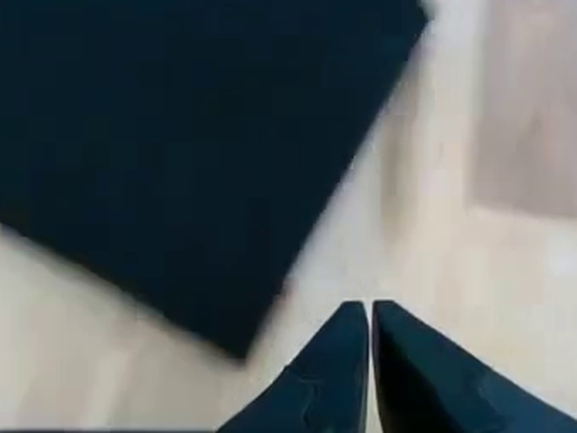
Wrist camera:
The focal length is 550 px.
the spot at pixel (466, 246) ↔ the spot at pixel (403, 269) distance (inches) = 0.7
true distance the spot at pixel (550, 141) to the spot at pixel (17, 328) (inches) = 6.1
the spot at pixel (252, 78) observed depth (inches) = 6.5
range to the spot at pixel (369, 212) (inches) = 6.0
